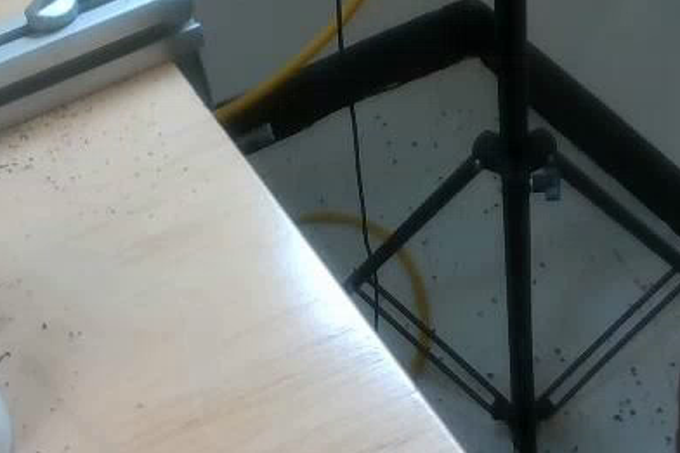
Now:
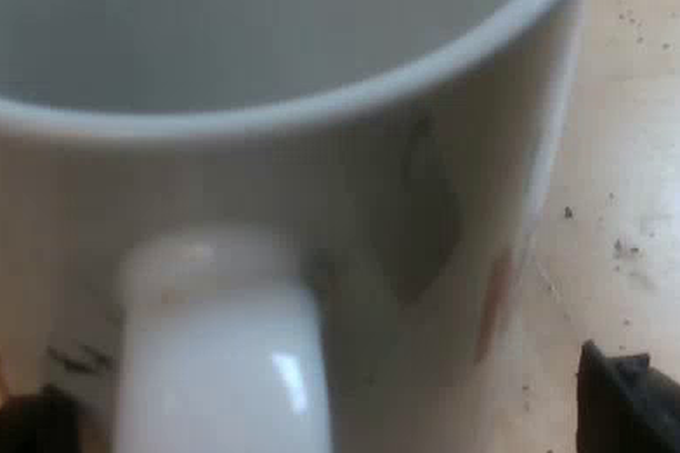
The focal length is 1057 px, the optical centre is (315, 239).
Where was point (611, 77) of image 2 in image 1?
[65, 240]
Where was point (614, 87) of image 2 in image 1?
[67, 245]
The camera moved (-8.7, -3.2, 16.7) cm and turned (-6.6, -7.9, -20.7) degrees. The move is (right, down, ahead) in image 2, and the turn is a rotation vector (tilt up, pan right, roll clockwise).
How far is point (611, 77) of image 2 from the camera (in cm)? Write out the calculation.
Same point in image 1: (65, 240)
Lens distortion: small
Corrected for the turn = (65, 240) rotated by (6.6, 7.9, 20.7) degrees = (247, 60)
Parallax in x = 247 − 611 = -364 px
Pixels from centre = 247 − 315 = -68 px
Depth = (focal length × move right − pixels from centre × move ahead) ÷ parallax = (1057 × (-8.7) − (-68) × 16.7) ÷ (-364) = (-9195.9 − (-1135.6)) ÷ (-364) = -8060.3 ÷ (-364) = 22.1 cm
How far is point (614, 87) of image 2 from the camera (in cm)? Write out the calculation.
Same point in image 1: (67, 245)
Lens distortion: small
Corrected for the turn = (67, 245) rotated by (6.6, 7.9, 20.7) degrees = (248, 65)
Parallax in x = 248 − 614 = -366 px
Pixels from centre = 248 − 315 = -67 px
Depth = (focal length × move right − pixels from centre × move ahead) ÷ parallax = (1057 × (-8.7) − (-67) × 16.7) ÷ (-366) = (-9195.9 − (-1118.9)) ÷ (-366) = -8077 ÷ (-366) = 22.1 cm
